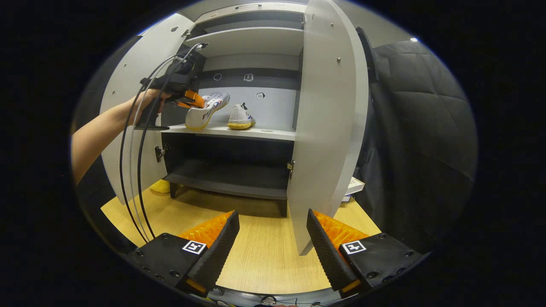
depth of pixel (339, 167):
12.1 centimetres
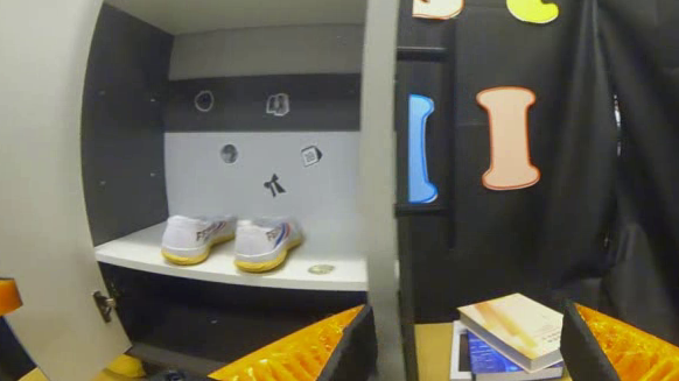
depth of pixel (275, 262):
49.0 centimetres
